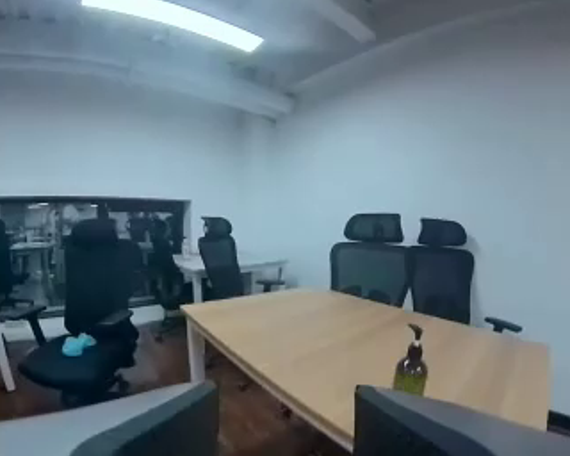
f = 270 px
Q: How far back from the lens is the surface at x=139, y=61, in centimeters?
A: 160.9
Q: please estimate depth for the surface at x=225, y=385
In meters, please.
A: 1.350
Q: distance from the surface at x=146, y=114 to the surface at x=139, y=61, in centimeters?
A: 61.9
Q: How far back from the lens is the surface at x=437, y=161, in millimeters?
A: 1425
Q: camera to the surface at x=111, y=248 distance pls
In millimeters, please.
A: 1151
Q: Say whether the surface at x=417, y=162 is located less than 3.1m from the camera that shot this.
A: Yes.
